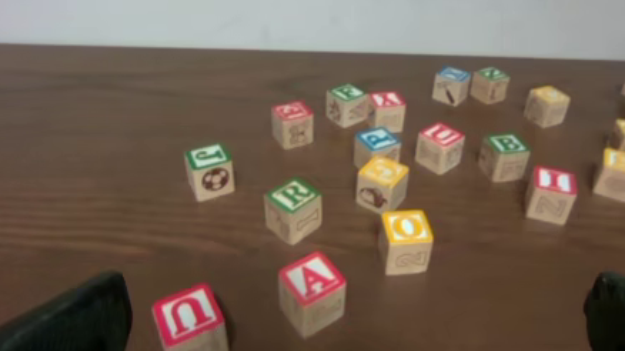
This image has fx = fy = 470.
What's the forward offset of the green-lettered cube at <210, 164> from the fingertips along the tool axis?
About 23.2 centimetres.
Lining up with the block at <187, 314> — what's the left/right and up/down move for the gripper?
Move 8.7 centimetres left and 11.9 centimetres down.
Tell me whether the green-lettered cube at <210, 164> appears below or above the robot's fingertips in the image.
In the image, the green-lettered cube at <210, 164> is above the robot's fingertips.
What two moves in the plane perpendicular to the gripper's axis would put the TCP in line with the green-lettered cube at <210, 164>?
You'd move 10.8 centimetres left and 10.2 centimetres down.
